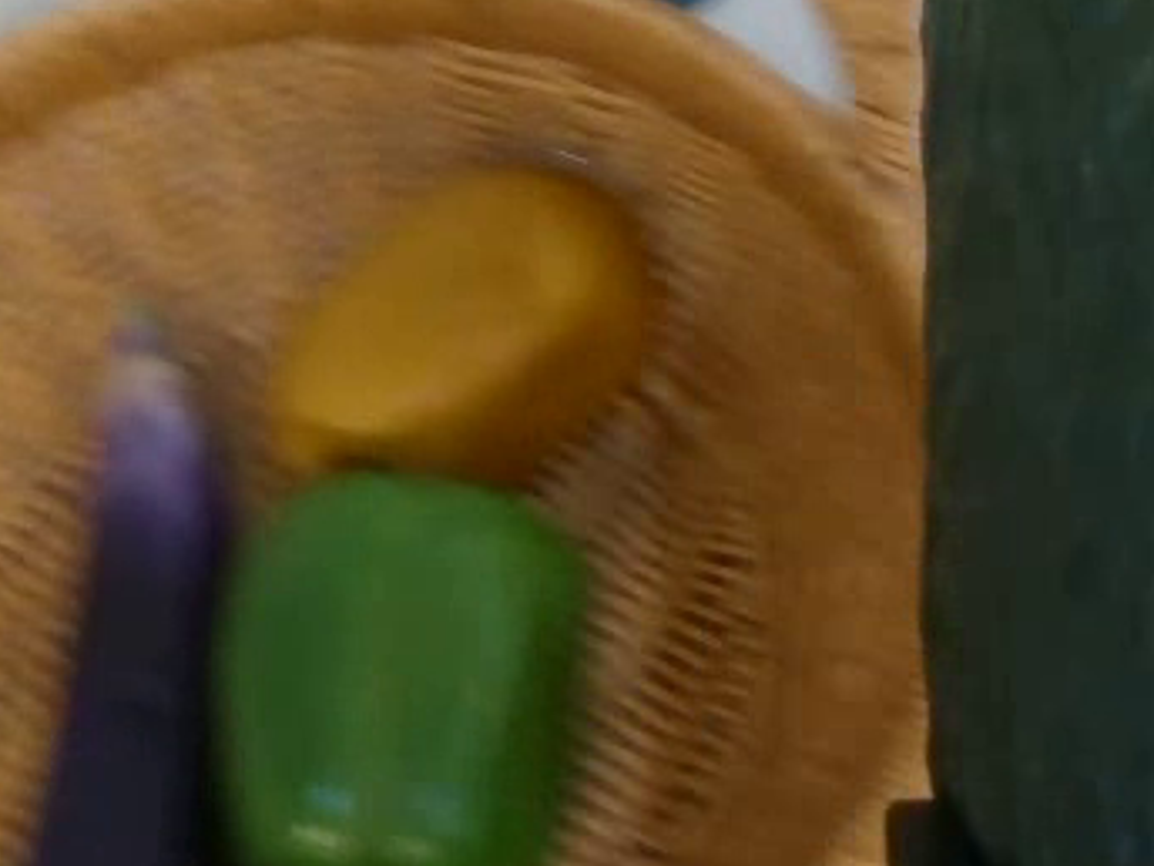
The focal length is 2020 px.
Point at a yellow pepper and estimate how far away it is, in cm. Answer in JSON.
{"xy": [464, 317], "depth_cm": 40.2}
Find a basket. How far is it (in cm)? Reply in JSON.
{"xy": [783, 266], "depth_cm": 41.2}
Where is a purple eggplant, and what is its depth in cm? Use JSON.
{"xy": [115, 837], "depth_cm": 38.1}
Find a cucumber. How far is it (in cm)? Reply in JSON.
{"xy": [1102, 367], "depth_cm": 15.1}
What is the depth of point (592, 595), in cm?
39.6
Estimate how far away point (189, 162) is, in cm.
44.3
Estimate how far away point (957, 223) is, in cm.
15.7
